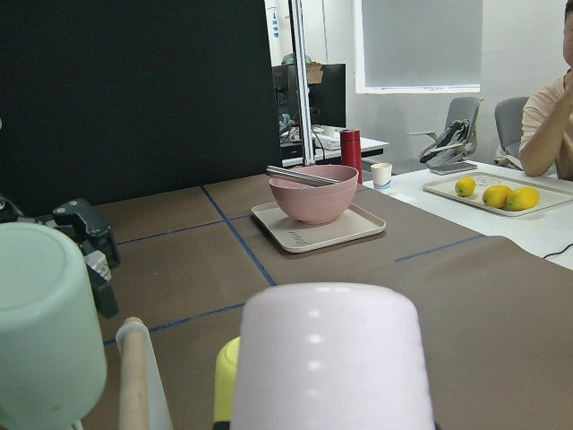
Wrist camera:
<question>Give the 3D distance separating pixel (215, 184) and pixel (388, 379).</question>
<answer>126.3 centimeters</answer>
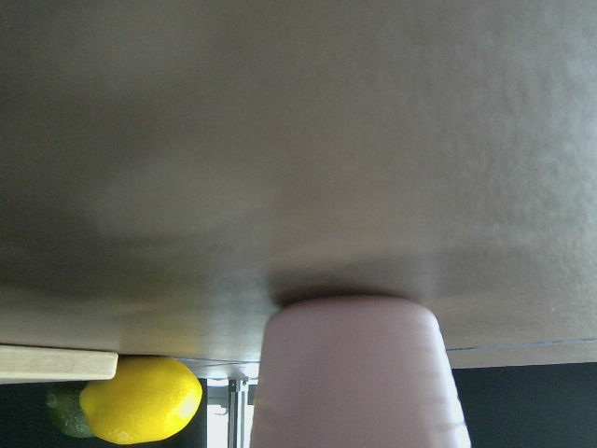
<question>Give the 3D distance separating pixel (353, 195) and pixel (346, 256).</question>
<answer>3.1 centimeters</answer>
